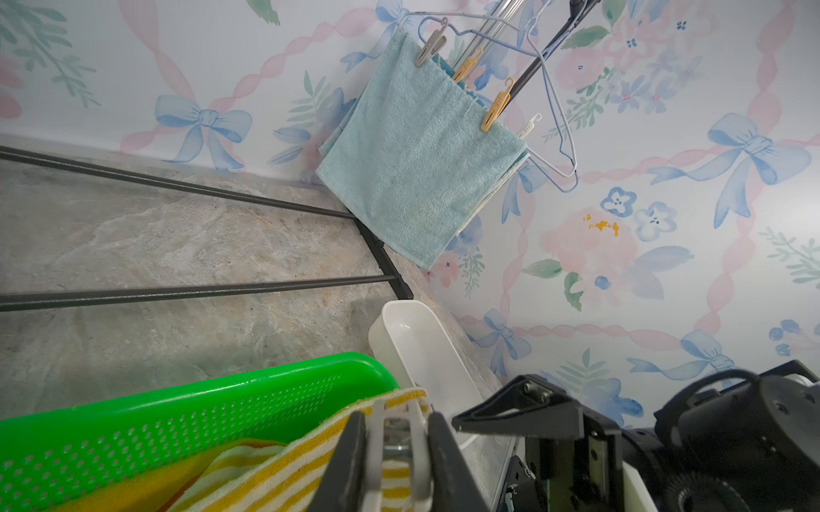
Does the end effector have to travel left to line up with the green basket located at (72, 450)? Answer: Yes.
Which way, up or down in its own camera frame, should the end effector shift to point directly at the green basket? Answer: down
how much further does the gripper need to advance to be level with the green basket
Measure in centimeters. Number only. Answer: 4.6
